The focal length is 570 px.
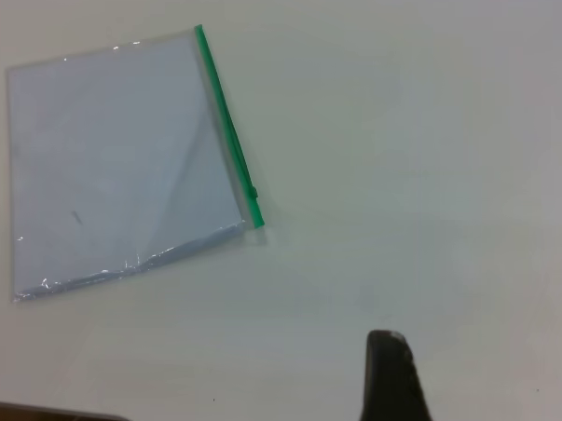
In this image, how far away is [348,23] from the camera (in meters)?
0.659

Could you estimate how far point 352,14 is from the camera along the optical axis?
66.7cm

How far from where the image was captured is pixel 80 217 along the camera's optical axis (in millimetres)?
532

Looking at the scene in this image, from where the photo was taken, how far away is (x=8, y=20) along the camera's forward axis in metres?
0.690

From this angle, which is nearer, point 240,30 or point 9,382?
point 9,382

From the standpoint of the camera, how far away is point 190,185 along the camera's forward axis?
545 mm

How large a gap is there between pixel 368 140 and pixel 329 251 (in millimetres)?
132

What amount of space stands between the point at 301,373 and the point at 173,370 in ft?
0.331

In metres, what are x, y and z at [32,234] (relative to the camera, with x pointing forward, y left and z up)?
(0.526, 0.229, -0.022)

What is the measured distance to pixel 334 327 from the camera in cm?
46.1

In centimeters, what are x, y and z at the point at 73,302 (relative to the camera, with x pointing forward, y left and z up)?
(48.6, 17.7, -7.9)

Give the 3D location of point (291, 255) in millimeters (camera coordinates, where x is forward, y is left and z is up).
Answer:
(498, -9, -40)

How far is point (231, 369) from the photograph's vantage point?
44.6 centimetres

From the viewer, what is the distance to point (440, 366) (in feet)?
1.440

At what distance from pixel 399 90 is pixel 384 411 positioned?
54.1 cm

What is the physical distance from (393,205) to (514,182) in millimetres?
114

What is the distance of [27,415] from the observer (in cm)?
44.8

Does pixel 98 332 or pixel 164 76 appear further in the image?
pixel 164 76

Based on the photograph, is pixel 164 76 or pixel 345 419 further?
pixel 164 76

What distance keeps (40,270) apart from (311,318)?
24.4 centimetres

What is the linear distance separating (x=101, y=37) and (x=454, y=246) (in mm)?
460
